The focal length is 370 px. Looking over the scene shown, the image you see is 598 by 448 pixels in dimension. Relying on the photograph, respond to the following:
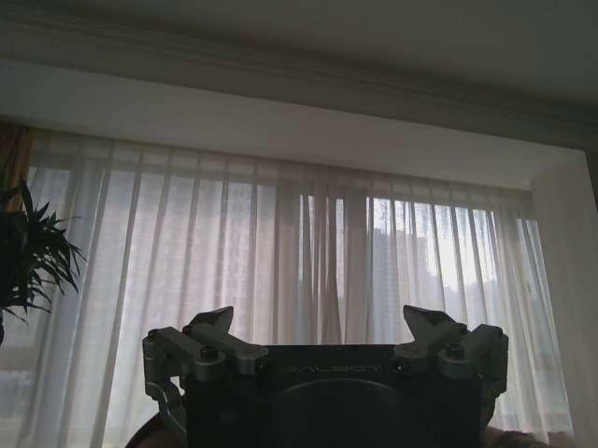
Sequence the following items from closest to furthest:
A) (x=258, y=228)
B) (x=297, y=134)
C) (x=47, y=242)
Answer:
1. (x=47, y=242)
2. (x=297, y=134)
3. (x=258, y=228)

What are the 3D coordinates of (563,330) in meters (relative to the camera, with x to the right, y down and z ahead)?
(1.622, 0.633, 2.256)

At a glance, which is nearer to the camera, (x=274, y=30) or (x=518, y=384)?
(x=274, y=30)

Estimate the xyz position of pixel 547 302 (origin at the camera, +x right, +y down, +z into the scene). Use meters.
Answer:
(1.948, 0.589, 2.896)

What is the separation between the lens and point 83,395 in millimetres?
2047

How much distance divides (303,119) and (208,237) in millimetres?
1005

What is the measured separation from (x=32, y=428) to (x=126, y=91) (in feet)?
6.08

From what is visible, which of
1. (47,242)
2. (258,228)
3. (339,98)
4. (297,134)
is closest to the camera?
(47,242)

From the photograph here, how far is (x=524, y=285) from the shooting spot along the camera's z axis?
2956mm

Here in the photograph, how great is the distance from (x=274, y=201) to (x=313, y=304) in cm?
77.2

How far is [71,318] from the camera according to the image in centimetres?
213.8

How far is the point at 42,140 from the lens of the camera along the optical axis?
91.34 inches

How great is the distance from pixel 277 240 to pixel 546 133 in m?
1.78

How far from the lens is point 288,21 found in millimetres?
1622

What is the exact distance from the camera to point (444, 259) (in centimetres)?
283.6

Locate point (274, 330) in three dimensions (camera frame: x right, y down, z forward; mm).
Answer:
(-173, 662, 2380)

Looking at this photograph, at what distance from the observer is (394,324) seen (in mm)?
2611

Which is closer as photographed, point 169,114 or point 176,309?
point 169,114

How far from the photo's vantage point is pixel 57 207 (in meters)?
2.28

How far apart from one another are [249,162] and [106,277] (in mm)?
1198

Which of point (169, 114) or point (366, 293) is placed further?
point (366, 293)

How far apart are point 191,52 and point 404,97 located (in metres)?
1.11

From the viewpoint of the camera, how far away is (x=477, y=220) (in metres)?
3.02
